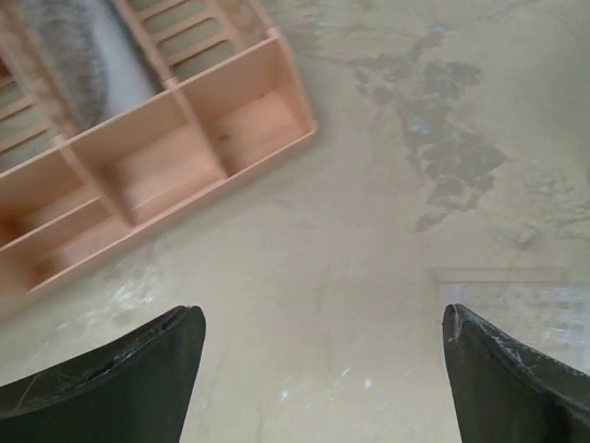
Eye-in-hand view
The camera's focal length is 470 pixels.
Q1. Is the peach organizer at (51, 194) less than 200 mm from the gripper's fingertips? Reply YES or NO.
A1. NO.

